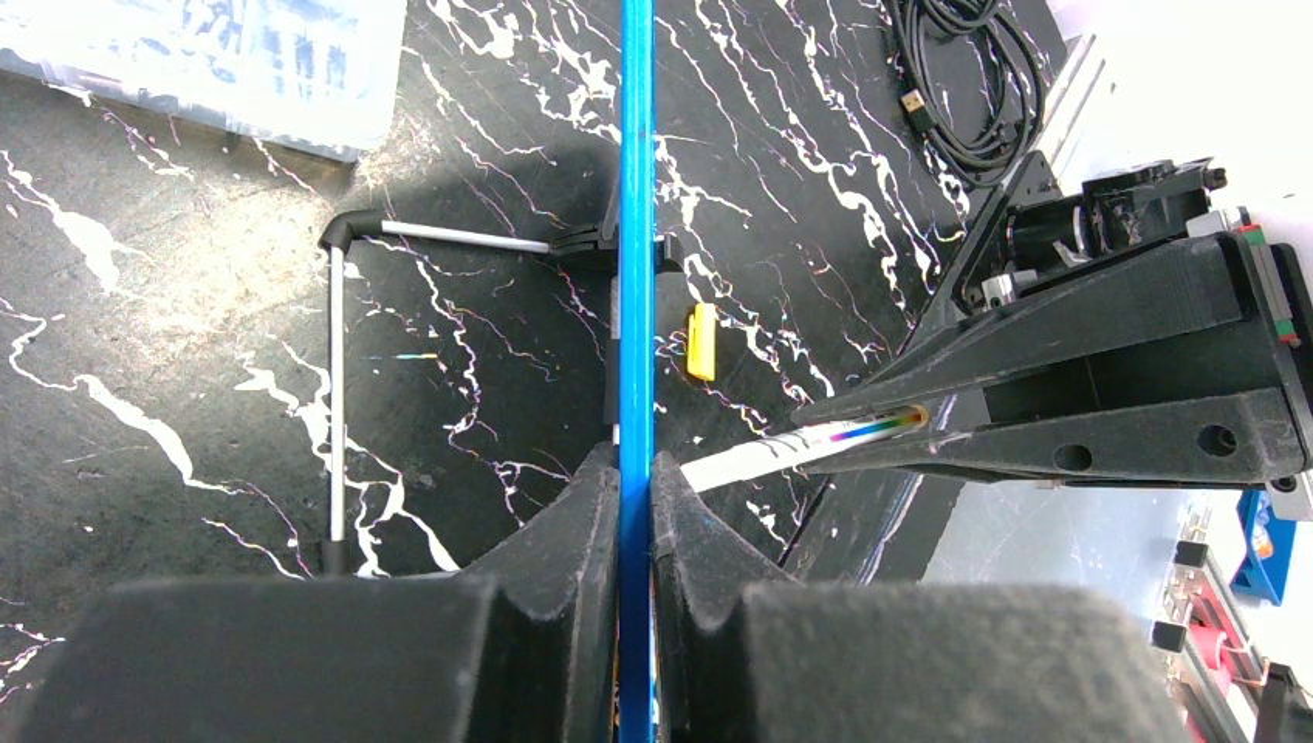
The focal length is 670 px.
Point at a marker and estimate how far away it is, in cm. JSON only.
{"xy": [759, 457], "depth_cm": 19.0}
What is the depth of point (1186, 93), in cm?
67.2
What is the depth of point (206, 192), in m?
0.250
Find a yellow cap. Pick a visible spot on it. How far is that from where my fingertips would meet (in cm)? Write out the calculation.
Where the fingertips would meet: at (633, 458), depth ≈ 14.9 cm
Yellow cap: at (703, 310), depth ≈ 37.6 cm
Forward = object depth - fingertip depth = 37.6 - 14.9 = 22.7 cm
Right of the fingertips ≈ 3.6 cm
Down from the fingertips ≈ -5.6 cm
Total distance = √(forward² + right² + down²) = √(22.7² + 3.6² + (-5.6)²) = 23.7 cm
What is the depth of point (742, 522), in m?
0.391
